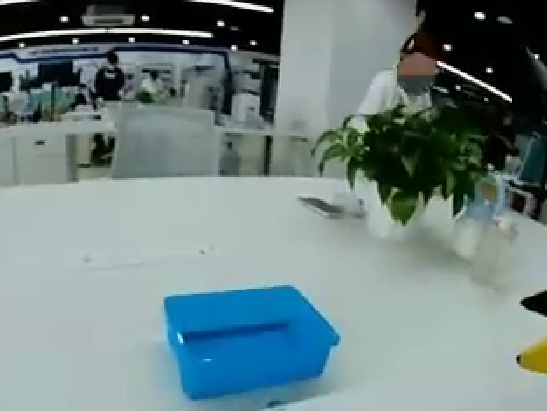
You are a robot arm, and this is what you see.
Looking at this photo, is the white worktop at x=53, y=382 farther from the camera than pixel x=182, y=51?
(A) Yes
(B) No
(B)
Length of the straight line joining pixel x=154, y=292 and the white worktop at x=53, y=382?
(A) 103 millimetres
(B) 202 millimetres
(B)
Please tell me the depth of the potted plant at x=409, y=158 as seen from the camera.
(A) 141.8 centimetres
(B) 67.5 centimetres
(B)
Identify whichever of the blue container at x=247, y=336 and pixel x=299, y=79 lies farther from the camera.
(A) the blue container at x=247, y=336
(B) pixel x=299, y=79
(B)
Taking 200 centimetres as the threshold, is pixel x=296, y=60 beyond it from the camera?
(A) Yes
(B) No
(A)
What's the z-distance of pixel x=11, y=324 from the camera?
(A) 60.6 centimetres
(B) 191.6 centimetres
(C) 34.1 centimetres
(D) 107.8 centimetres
(C)
